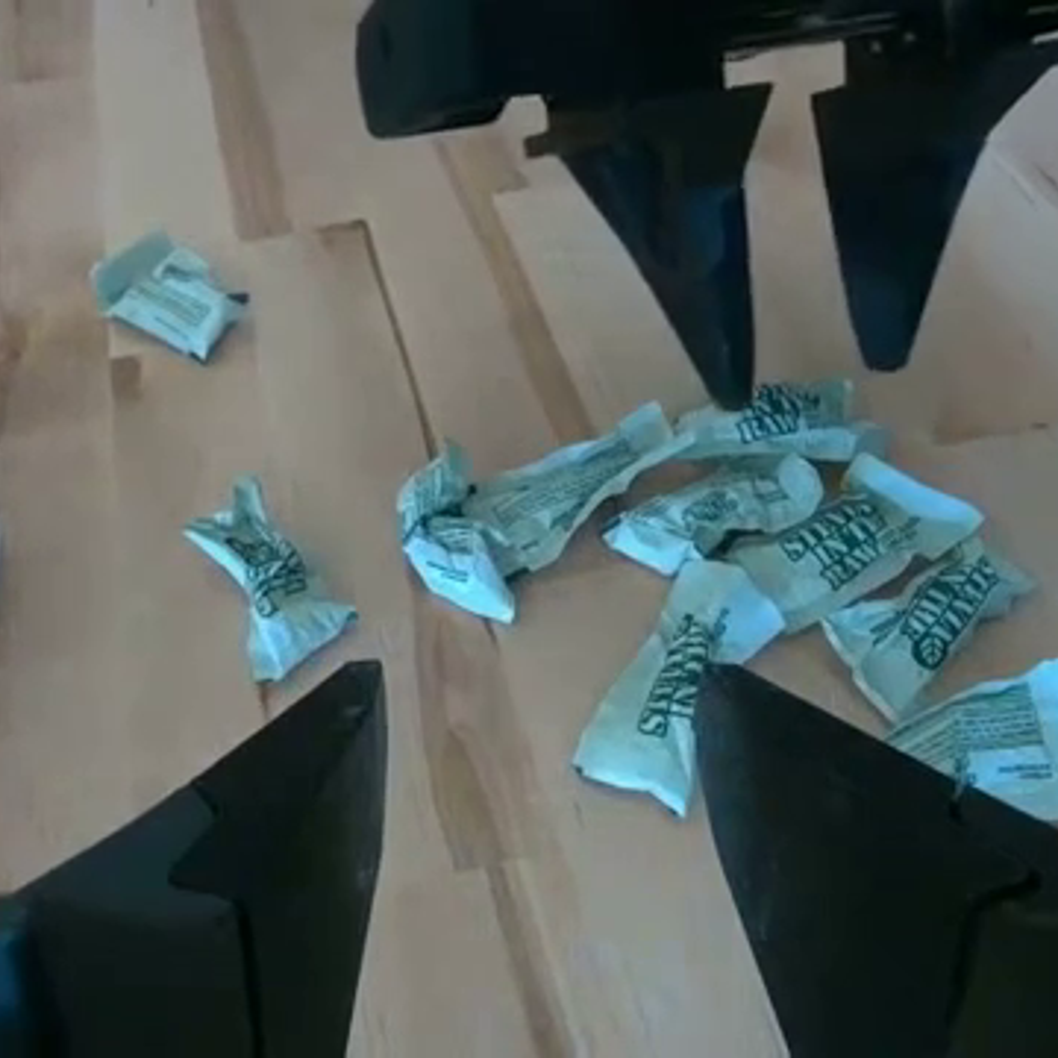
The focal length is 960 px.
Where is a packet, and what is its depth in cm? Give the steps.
Pixel: (721, 621)
Endpoints: (626, 788), (738, 571)
Apparent size = √((738 − 626)² + (788 − 571)²) = 244 px
Real size ≈ 5.7 cm
Distance from the camera = focal length × real size ÷ apparent size = 960 × 5.7 ÷ 244 = 22.4 cm
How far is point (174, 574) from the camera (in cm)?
24.1
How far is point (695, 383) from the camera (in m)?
0.272
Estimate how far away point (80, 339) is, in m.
0.292
